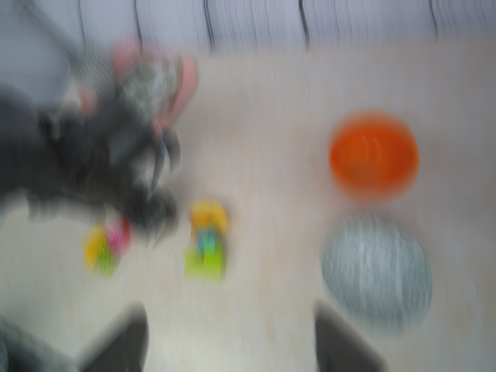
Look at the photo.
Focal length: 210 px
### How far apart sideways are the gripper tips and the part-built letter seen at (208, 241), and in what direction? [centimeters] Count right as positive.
-4.1

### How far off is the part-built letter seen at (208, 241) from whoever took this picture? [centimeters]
34.8

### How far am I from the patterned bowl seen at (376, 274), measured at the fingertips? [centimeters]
27.7

